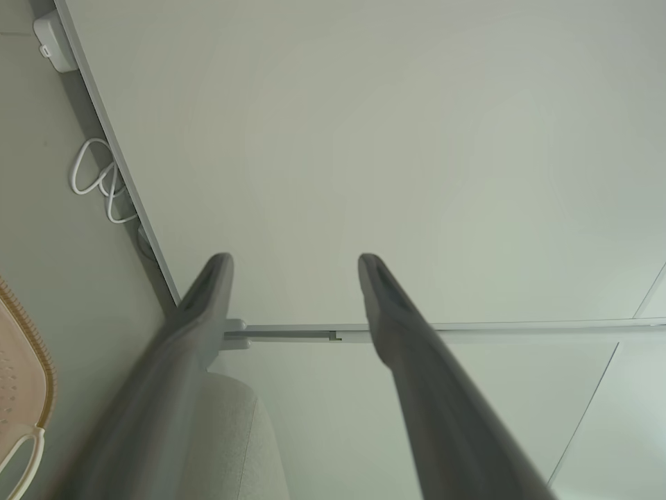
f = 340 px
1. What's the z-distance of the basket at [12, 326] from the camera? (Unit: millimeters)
360 millimeters.
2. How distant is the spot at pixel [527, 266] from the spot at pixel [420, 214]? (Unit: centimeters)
29.2 centimeters.
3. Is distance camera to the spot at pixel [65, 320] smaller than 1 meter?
Yes.
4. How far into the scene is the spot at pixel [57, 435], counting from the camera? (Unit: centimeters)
56.8 centimeters.
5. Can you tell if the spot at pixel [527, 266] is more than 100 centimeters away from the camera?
No.
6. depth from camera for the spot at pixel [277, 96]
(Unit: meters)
0.604 meters.
